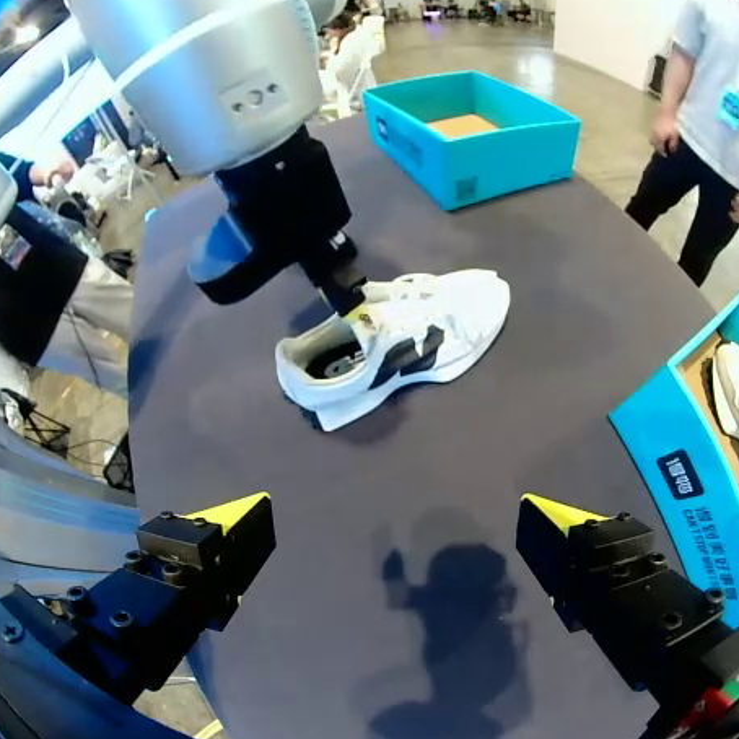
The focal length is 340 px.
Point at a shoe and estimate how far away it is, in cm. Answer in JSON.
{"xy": [424, 329], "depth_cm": 35.0}
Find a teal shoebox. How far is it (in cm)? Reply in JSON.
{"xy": [524, 150], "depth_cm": 46.2}
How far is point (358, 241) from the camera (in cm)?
52.7
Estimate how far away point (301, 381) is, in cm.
32.2
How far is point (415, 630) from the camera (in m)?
0.291
